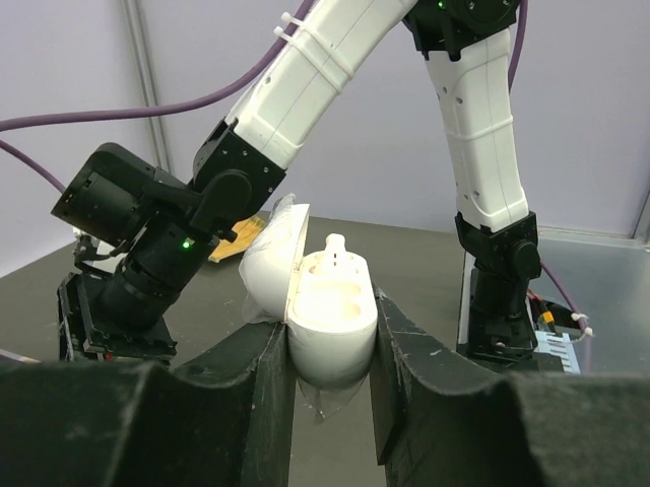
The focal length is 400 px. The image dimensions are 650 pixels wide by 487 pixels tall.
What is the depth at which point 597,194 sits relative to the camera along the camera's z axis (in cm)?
70.8

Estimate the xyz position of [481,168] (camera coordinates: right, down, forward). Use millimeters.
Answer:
(151, -75, 393)

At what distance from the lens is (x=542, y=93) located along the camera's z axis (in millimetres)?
670

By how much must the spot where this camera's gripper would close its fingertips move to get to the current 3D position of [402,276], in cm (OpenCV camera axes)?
(11.1, 3.1, 46.6)

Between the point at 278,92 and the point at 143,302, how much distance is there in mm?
206

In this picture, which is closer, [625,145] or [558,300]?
[558,300]

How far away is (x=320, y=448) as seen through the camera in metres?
0.36

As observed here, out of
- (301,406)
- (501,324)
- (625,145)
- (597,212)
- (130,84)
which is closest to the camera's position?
(301,406)

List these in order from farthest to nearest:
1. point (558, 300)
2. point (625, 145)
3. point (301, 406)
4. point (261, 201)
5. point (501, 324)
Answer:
1. point (625, 145)
2. point (558, 300)
3. point (501, 324)
4. point (301, 406)
5. point (261, 201)

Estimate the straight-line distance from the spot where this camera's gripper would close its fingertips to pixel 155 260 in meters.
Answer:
0.22

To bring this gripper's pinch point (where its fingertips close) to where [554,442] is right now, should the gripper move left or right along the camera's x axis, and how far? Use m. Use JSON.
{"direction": "right", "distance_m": 0.016}

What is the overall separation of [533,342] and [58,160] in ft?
2.76

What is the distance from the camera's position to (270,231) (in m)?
0.12

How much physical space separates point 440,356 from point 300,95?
0.27 metres

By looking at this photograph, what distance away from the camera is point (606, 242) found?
698 millimetres

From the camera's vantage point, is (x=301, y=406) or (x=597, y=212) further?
(x=597, y=212)

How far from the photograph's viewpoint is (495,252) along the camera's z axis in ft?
1.43

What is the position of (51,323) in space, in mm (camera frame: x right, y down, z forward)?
(-374, 106, 525)

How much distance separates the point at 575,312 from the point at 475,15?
397 mm

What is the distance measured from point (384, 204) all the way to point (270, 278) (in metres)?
0.76

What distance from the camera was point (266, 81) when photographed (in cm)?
30.0

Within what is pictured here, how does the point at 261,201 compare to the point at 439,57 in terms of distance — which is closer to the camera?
the point at 261,201

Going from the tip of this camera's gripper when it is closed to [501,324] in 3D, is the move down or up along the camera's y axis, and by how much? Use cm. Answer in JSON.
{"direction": "down", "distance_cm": 7.8}

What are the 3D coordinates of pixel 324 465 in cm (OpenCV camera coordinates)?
(-0.5, 19.2, 34.2)

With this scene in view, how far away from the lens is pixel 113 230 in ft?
0.98

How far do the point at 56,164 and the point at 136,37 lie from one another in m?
0.33

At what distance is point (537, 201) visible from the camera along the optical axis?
2.452 ft
